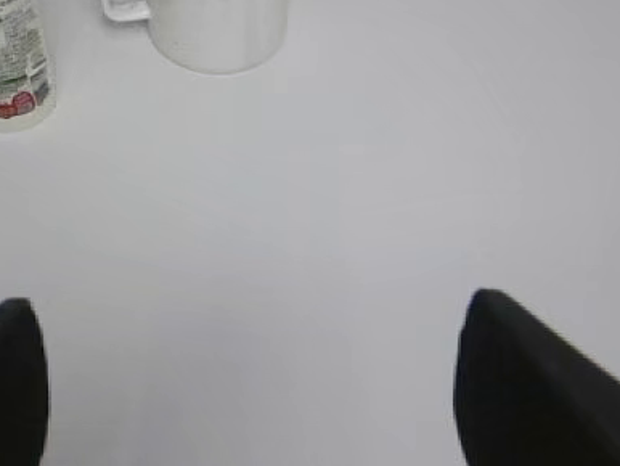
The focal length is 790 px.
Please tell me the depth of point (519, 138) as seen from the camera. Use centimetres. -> roughly 46.9 cm
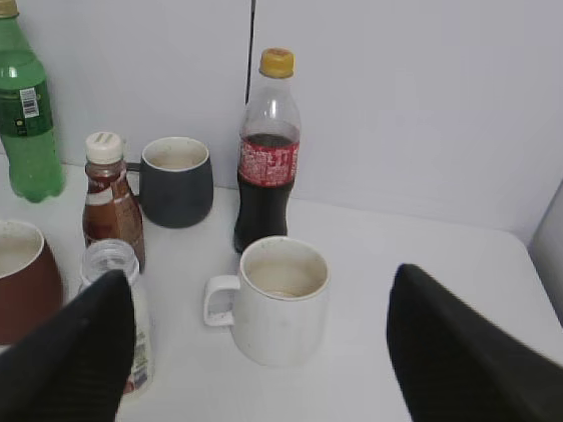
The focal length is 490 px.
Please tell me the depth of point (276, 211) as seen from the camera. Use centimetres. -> roughly 50.6 cm
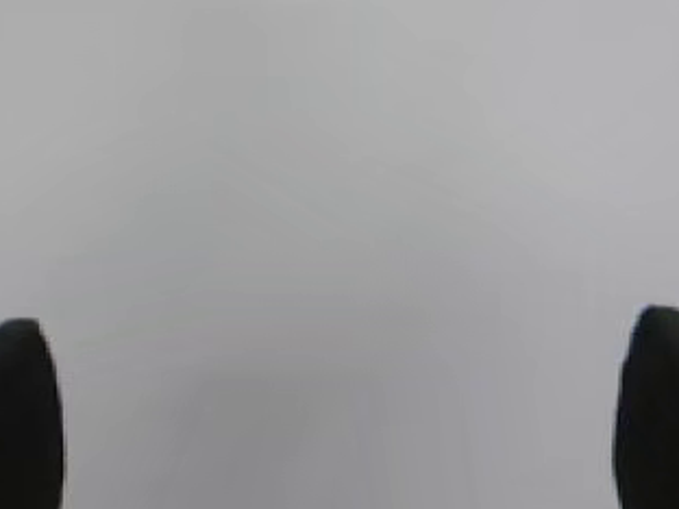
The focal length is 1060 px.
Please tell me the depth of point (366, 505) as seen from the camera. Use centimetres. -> roughly 33.8 cm
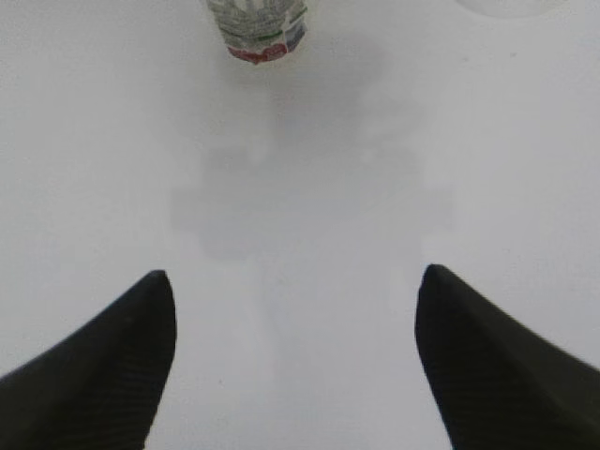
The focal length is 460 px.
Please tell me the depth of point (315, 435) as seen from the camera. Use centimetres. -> roughly 23.4 cm
